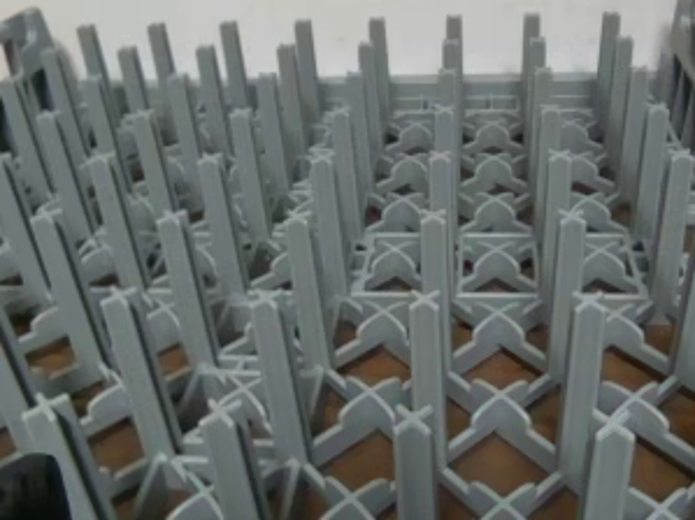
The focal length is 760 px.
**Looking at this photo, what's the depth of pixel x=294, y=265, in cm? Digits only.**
30.5

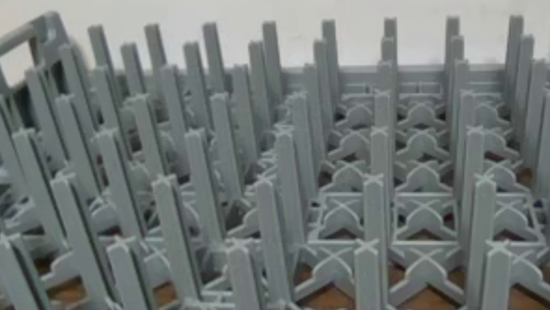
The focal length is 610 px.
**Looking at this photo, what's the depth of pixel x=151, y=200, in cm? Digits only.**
44.5

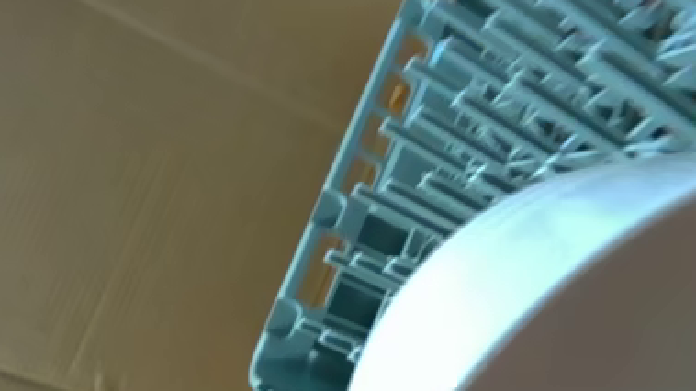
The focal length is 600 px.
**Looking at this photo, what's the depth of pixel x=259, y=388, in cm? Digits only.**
42.6

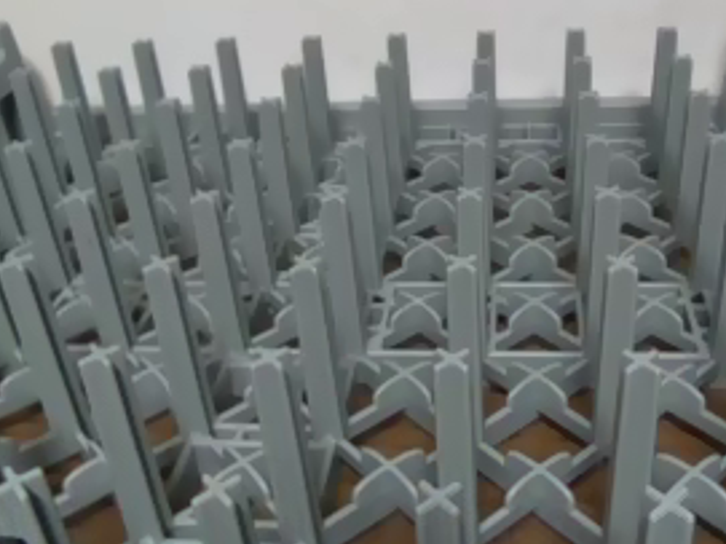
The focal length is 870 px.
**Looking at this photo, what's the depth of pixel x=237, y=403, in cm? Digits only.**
37.3

